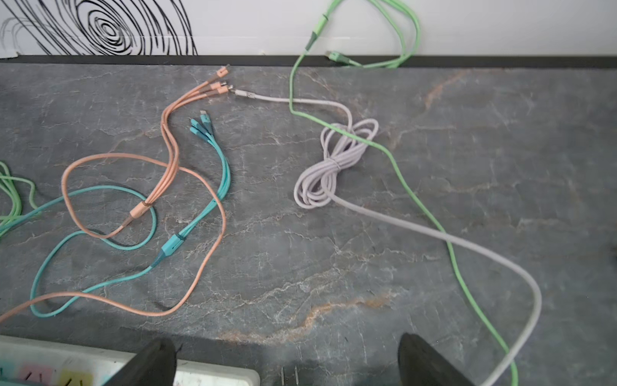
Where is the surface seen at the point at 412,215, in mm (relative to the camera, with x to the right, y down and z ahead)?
(105, 22, 270)

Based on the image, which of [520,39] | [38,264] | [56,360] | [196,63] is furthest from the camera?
[196,63]

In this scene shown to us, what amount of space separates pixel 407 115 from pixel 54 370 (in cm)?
43.3

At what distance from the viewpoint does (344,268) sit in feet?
0.830

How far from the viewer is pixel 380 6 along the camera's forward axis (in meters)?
0.327

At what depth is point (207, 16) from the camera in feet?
1.193

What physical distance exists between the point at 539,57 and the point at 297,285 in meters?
0.398

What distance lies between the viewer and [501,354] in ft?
0.728

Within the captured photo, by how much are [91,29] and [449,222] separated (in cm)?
58.7

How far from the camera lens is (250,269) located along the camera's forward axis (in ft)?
0.839

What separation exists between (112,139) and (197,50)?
0.191 meters

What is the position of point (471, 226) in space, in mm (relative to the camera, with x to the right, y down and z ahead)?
(157, 31, 263)

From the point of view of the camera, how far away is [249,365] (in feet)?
0.734

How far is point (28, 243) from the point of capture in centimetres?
27.8

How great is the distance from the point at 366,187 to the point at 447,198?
0.081 meters

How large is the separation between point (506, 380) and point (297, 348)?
16.9 cm

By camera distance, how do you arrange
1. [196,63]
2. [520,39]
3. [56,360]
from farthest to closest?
[196,63]
[520,39]
[56,360]

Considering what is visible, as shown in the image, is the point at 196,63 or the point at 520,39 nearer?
the point at 520,39

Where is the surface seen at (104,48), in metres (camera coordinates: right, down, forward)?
(-0.359, -0.237, 0.423)

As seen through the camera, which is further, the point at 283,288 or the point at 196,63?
the point at 196,63

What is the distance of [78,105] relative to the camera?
1.182 ft

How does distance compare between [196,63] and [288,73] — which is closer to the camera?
[288,73]

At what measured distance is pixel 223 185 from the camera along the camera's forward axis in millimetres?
283
